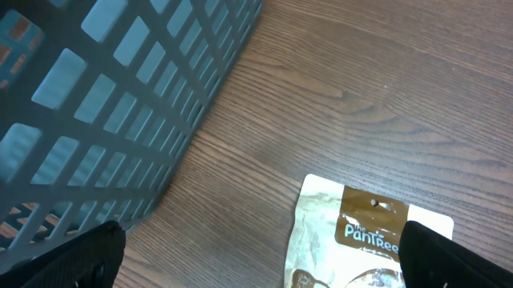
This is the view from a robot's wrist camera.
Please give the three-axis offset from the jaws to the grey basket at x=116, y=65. Left: 7.5 cm, then up: 5.0 cm, then forward: 7.3 cm.
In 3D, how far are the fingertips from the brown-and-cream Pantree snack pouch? 19.8 cm.
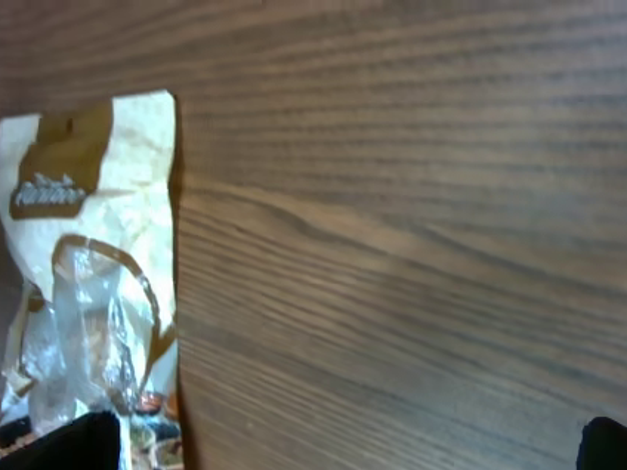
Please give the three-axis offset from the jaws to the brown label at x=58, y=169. Left: 16.0 cm, then up: 1.1 cm, then forward: 18.2 cm.
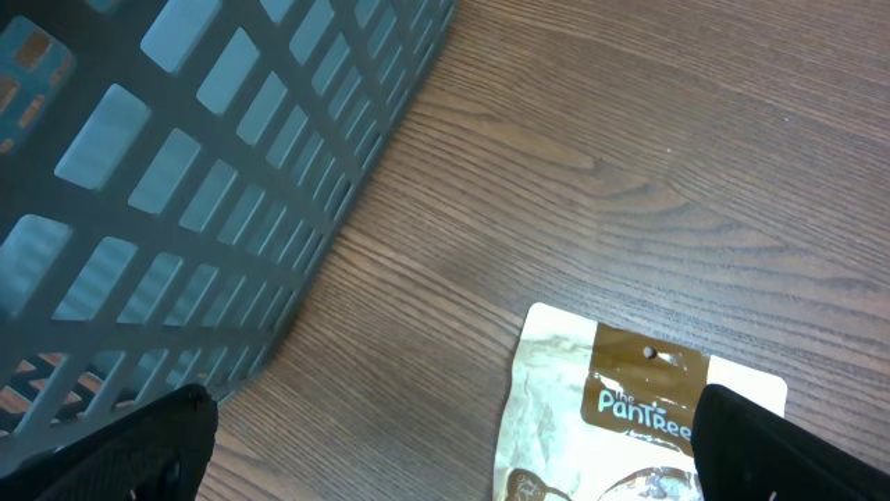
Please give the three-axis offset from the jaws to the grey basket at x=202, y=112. Left: 7.5 cm, then up: 5.0 cm, then forward: 7.2 cm.
